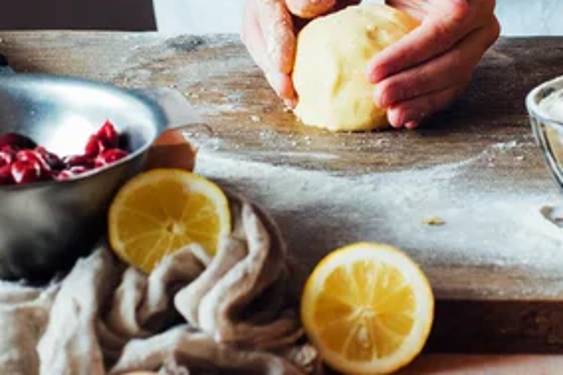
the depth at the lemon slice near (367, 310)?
103.8 centimetres.

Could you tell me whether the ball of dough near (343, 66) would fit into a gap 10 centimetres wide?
Yes.

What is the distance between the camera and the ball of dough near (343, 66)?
128.2 centimetres.

